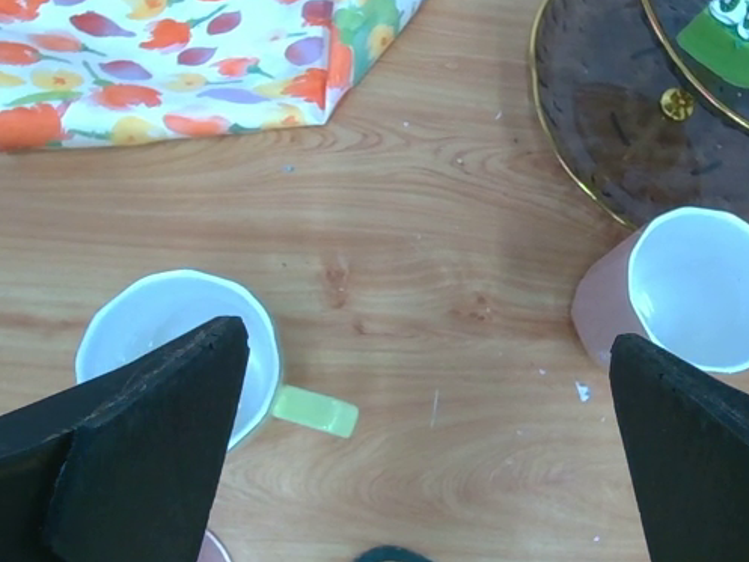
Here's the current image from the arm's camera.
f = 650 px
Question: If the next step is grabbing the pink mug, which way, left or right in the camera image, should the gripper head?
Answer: right

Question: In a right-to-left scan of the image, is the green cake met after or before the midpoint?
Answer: before

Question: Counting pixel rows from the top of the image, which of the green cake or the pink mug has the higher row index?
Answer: the pink mug

